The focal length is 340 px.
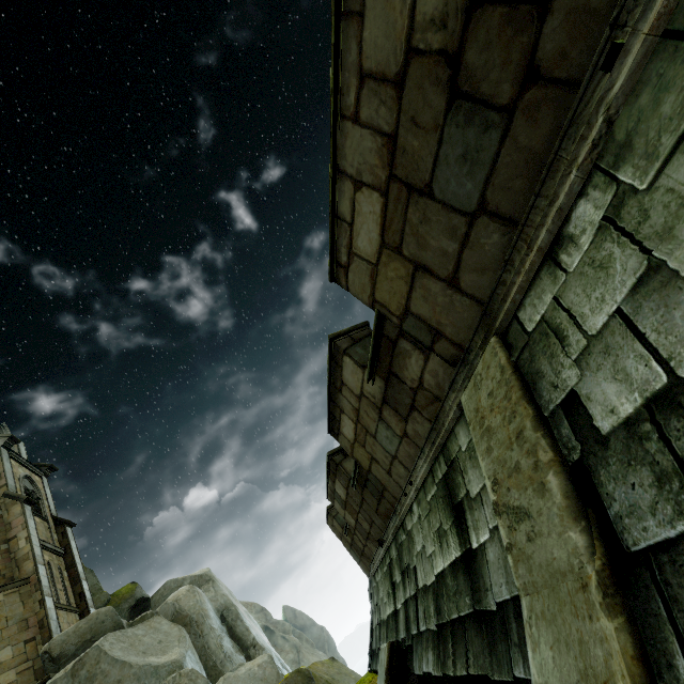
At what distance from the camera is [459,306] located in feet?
9.05

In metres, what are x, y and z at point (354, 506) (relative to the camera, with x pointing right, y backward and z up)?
(0.27, -7.64, -3.66)

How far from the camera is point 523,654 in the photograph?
1964mm

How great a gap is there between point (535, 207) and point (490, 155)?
1.40ft

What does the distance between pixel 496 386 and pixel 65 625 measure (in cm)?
2488

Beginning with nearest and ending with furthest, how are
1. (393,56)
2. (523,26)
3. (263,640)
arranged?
1. (523,26)
2. (393,56)
3. (263,640)

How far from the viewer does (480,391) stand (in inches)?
99.6

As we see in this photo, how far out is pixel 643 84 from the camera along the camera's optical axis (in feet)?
4.15

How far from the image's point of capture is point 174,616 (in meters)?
17.3

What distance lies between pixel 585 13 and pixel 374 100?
1.33 metres

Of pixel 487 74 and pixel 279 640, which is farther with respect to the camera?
pixel 279 640

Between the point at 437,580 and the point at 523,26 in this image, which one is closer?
the point at 523,26

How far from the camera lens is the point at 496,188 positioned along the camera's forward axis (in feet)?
6.91

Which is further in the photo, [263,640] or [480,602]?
[263,640]

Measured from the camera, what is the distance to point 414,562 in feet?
15.1

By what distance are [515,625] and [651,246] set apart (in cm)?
224

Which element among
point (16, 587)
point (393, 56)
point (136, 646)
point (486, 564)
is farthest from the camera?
point (16, 587)

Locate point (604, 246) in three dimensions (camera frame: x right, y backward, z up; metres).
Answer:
(1.13, -1.47, 0.41)

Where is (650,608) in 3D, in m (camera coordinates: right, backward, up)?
(1.10, -1.21, -0.95)

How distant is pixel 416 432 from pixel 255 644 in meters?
22.4

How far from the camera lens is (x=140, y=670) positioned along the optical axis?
1258 cm

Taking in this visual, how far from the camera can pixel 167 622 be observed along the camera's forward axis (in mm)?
15859

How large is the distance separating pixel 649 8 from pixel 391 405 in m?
3.71
